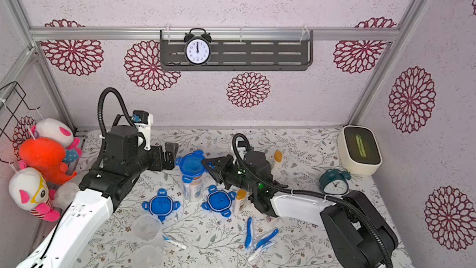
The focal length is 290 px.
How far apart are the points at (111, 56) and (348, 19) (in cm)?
79.3
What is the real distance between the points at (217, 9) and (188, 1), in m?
0.091
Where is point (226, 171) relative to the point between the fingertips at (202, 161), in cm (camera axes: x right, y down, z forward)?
6.6, 2.6, -7.9
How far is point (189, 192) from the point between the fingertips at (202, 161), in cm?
13.2
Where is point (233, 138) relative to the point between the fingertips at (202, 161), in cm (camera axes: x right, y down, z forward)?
8.1, -6.4, -11.3
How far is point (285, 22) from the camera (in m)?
0.945
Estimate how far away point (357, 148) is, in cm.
109.0
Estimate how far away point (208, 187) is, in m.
1.049
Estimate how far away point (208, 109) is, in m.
1.223
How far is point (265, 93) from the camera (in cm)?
117.0
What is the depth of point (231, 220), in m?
0.973
